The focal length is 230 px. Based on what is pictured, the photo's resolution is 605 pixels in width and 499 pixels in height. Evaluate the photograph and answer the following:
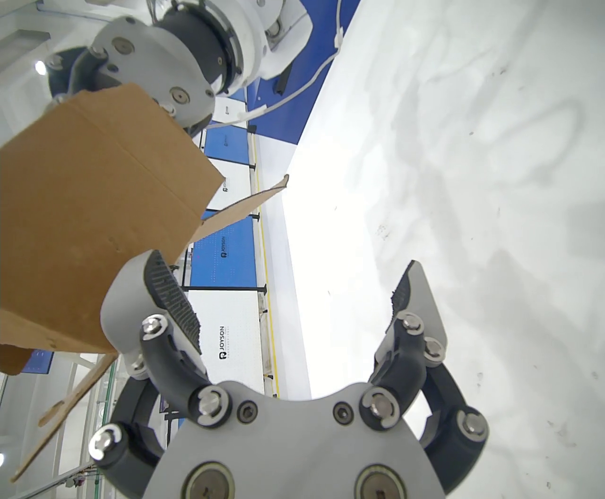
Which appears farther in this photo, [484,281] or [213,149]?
[213,149]

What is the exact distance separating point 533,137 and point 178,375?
0.273 metres

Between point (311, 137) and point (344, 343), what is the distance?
1.513 ft

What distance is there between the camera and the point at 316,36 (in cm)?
46.5

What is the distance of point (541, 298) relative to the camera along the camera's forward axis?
15.3cm

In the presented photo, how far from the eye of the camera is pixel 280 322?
257.6cm

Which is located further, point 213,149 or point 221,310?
point 213,149

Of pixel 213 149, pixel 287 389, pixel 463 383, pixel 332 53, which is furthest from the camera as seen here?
pixel 213 149

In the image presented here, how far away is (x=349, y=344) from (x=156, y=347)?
0.340 metres

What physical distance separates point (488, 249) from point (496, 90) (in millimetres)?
142

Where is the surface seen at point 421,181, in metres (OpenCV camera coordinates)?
(0.147, -0.086, 0.257)

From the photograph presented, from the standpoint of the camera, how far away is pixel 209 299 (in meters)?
2.920

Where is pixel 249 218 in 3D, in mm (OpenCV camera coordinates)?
(-774, -635, 3882)

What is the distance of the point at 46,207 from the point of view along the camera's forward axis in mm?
79

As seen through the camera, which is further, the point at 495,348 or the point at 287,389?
the point at 287,389

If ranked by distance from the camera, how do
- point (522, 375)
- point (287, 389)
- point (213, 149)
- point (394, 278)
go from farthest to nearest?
point (213, 149), point (287, 389), point (394, 278), point (522, 375)

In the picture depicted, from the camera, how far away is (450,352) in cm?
21.3

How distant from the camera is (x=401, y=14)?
28.7 centimetres

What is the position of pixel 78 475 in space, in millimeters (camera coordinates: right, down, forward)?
(-3805, 3871, 3389)

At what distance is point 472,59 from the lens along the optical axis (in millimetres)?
202

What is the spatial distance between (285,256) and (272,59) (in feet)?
7.972

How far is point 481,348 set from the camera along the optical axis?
188 millimetres

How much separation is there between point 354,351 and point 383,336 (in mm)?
70
